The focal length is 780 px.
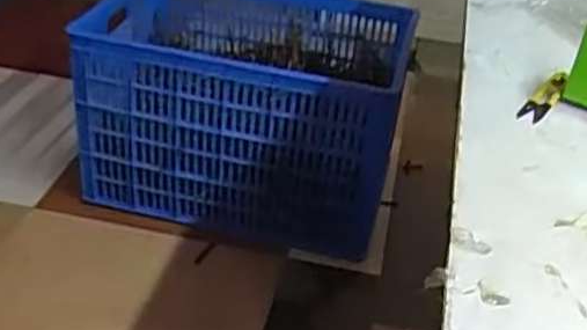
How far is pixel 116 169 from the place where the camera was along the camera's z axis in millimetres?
1593

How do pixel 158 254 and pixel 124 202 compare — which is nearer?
pixel 158 254

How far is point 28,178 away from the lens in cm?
160.1

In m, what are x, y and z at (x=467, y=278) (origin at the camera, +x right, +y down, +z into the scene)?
(0.114, 0.074, 0.509)

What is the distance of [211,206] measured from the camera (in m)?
1.570

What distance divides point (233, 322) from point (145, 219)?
33.3cm

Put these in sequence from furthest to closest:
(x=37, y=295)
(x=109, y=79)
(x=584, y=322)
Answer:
(x=109, y=79) → (x=37, y=295) → (x=584, y=322)

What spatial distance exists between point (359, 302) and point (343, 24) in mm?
713

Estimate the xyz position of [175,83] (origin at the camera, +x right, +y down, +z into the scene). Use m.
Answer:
(-0.228, -0.156, 1.531)

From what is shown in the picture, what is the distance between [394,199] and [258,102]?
417 mm

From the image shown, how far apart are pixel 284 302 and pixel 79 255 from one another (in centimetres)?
38.3

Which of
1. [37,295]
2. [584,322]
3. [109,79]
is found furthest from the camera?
[109,79]

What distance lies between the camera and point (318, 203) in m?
1.531

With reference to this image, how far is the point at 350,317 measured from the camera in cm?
140.6

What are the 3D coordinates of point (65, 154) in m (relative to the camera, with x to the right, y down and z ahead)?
(-0.450, -0.020, 1.563)

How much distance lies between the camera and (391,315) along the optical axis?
1420 millimetres

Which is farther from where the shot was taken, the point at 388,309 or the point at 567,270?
the point at 388,309

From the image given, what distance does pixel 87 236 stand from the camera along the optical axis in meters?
1.481

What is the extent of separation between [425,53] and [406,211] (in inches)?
33.23

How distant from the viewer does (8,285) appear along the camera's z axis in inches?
55.91

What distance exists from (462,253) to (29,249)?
1105 millimetres

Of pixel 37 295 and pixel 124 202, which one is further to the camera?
pixel 124 202

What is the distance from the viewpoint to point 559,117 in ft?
2.363
